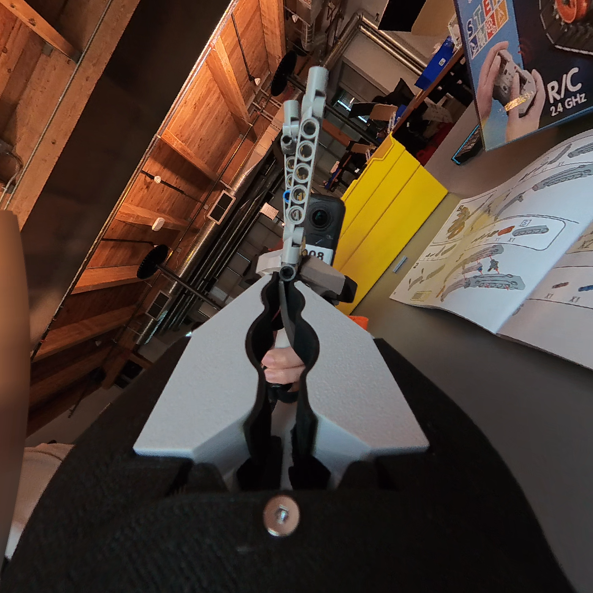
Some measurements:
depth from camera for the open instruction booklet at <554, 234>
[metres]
Approximately 0.163 metres.
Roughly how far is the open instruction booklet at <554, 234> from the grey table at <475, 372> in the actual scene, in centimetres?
Approximately 8.2 centimetres.
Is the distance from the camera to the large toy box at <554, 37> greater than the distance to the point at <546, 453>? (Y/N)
Y.
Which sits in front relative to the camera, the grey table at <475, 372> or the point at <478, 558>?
The point at <478, 558>.
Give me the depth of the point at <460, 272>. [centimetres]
Approximately 20.2 centimetres.
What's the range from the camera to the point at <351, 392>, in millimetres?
Approximately 77 millimetres.
